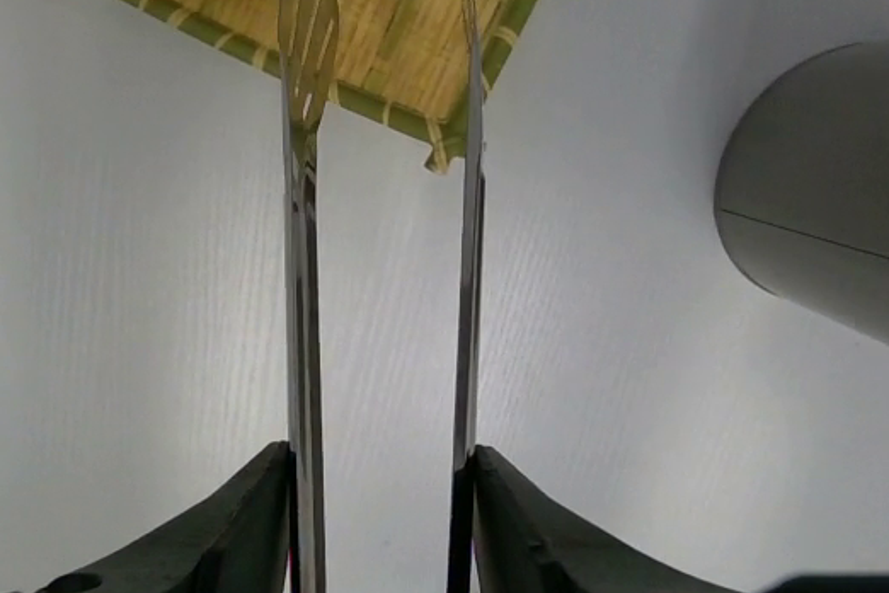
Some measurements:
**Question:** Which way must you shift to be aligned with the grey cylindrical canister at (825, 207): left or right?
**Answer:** Right

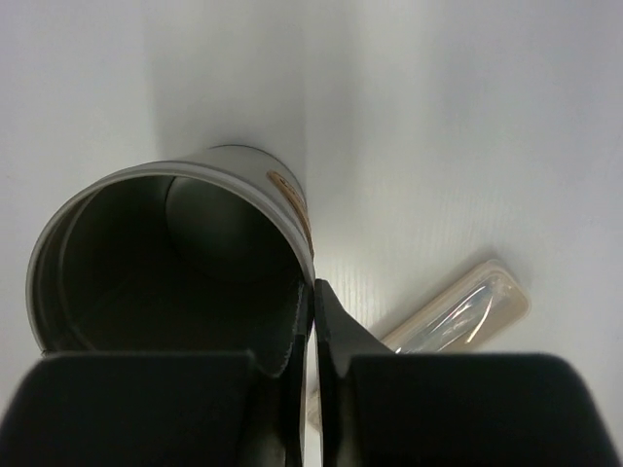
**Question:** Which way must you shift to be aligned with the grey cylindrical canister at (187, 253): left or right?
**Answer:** Left

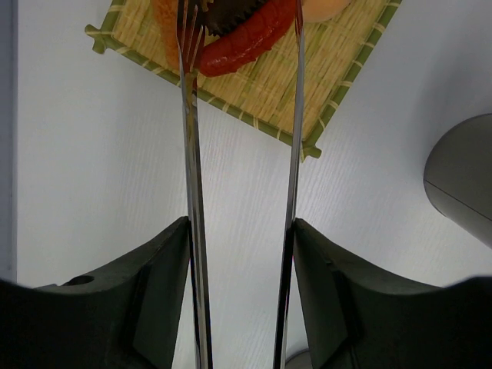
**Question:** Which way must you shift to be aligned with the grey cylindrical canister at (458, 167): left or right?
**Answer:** Right

